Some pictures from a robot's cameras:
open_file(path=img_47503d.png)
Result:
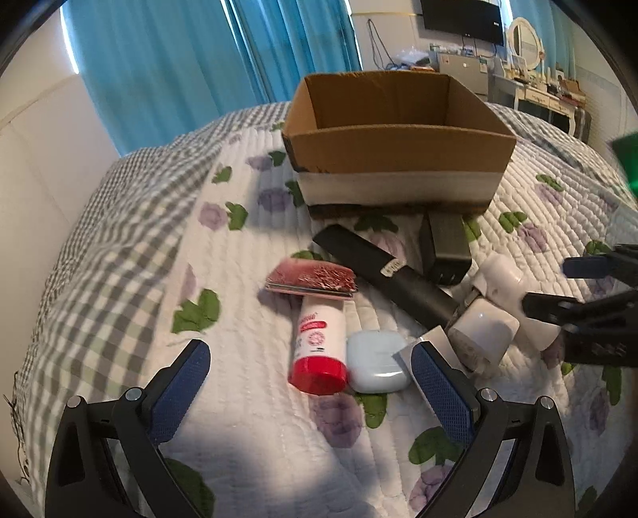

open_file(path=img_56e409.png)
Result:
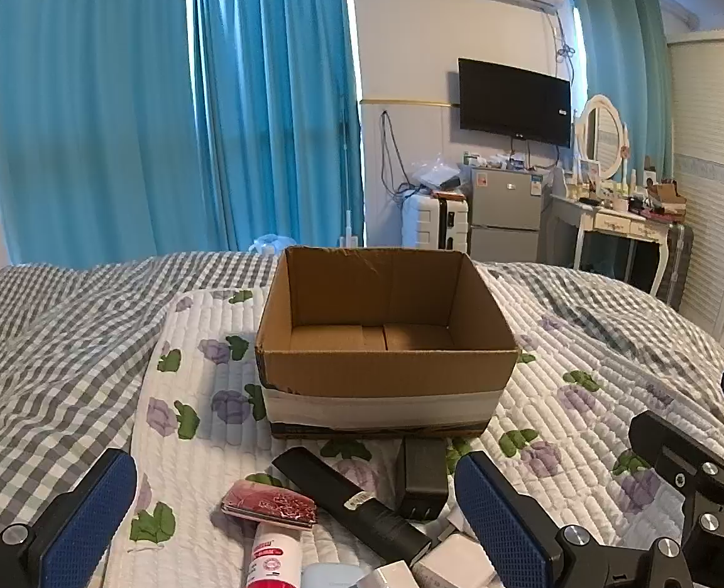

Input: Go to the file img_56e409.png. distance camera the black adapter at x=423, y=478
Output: Approximately 11.0 inches.
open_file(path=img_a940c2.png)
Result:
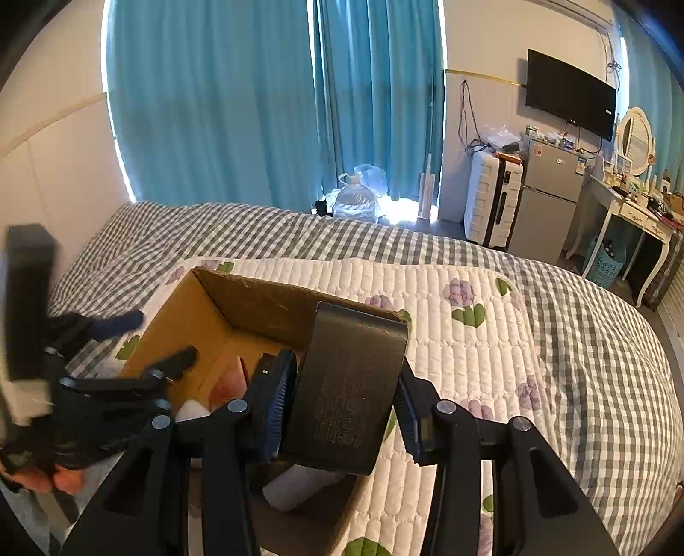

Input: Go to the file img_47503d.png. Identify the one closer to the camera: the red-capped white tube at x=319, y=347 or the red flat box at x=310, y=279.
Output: The red-capped white tube is the nearer one.
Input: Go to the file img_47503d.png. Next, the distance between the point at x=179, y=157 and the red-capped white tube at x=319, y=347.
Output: Around 17.1 inches, point to point.
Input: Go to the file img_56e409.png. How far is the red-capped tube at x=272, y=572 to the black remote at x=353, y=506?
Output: I'd say 3.5 inches.
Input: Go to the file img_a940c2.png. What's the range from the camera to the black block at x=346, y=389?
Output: The black block at x=346, y=389 sits about 3.6 inches away.
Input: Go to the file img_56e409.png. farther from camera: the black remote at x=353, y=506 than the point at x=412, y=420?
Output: no
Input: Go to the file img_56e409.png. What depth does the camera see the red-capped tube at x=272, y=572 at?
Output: It's about 7.4 inches away.
